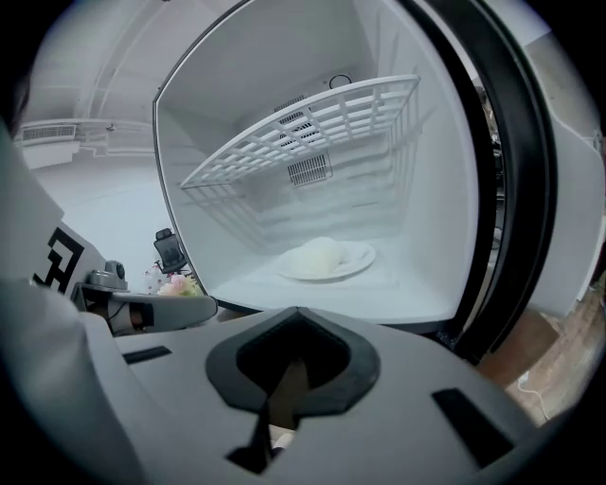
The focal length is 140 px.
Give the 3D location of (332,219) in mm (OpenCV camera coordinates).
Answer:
(71, -46, 319)

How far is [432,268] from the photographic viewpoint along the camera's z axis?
0.129 m

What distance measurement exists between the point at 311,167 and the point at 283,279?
0.243 m

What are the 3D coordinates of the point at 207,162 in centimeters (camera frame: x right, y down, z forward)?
(-13.1, -10.7, 16.4)

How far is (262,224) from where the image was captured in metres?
0.394

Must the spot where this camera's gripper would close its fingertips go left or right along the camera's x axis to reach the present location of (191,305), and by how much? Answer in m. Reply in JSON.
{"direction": "left", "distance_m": 0.109}

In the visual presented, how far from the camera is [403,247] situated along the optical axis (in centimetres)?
21.6

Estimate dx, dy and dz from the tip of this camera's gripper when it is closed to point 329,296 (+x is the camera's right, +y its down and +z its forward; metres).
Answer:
(0.043, 0.020, 0.065)

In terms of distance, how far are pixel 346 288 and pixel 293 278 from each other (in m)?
0.083

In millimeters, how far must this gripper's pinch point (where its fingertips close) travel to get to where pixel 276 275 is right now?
154

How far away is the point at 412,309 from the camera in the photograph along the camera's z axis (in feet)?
0.376

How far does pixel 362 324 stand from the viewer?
0.244ft

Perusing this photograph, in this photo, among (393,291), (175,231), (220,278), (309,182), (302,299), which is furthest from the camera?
(309,182)

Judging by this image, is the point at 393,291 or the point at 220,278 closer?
the point at 393,291

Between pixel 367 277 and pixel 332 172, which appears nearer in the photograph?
pixel 367 277

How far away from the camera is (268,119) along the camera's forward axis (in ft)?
0.383

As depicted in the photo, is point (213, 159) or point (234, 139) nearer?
point (234, 139)

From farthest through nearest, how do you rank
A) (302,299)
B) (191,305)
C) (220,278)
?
(220,278) > (302,299) > (191,305)

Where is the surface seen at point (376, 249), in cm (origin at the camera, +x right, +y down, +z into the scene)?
(13.6, 1.9, 24.4)

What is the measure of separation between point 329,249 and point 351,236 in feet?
0.382

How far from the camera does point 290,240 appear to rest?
0.376 metres

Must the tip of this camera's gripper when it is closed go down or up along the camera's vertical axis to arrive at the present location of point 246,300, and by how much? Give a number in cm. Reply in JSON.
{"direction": "down", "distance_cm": 4.4}

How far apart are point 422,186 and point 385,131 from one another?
0.447 ft

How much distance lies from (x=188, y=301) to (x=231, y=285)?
0.145 metres

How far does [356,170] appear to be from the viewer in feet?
0.872

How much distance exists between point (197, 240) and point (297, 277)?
204mm

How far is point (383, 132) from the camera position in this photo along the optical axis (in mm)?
205
